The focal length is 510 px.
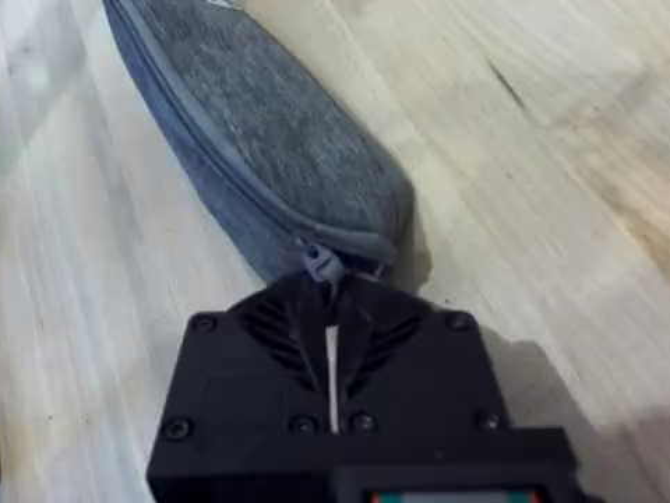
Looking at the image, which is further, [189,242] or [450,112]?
[189,242]

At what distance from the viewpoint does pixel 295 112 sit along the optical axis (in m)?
0.231

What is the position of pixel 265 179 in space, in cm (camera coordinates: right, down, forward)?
(-2.9, -3.0, 21.1)

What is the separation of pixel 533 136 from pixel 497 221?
4.1cm

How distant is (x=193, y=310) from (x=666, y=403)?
233 millimetres

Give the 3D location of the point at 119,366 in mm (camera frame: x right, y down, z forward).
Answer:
(-136, 72, 320)

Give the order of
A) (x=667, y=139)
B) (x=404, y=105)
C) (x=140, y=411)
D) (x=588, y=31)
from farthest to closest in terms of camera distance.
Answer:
(x=140, y=411), (x=404, y=105), (x=588, y=31), (x=667, y=139)

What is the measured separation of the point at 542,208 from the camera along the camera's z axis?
218mm

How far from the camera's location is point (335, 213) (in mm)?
216

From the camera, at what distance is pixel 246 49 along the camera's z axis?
0.239 meters

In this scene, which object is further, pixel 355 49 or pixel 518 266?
pixel 355 49

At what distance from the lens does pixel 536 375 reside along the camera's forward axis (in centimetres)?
20.7

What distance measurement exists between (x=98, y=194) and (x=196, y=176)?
172mm

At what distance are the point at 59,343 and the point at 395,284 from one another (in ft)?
0.821

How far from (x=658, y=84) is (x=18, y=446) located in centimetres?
42.8

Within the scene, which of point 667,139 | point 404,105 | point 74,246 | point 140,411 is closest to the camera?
point 667,139

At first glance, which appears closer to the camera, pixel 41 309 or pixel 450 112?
pixel 450 112

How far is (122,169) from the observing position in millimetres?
358

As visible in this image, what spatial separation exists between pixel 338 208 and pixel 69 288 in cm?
24.1

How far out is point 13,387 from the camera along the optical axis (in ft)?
1.205

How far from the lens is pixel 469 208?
233 millimetres

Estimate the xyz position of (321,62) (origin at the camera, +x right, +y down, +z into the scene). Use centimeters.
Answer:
(-0.8, -10.9, 29.1)

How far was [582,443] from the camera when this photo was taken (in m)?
0.195
